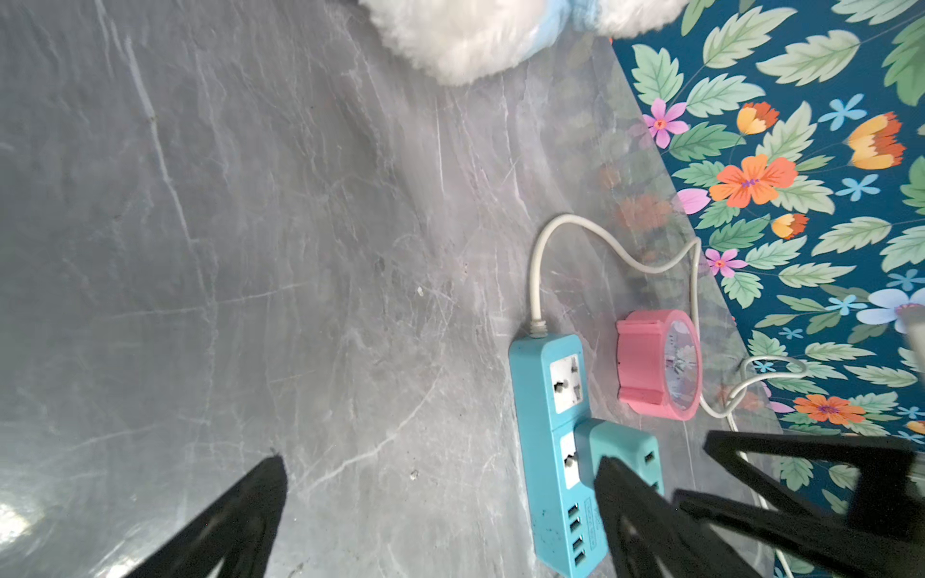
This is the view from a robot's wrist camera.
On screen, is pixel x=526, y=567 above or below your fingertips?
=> below
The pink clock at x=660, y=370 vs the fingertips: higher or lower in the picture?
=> higher
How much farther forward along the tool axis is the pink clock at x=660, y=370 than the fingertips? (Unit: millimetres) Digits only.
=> 174
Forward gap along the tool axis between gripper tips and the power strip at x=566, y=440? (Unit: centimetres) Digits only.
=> 9.8
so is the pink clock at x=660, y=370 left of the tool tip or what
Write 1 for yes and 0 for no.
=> 0
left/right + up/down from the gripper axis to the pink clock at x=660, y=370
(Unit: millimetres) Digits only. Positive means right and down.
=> [+199, +110]
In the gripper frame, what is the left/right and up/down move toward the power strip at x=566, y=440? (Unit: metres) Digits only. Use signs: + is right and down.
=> [+0.085, +0.105]
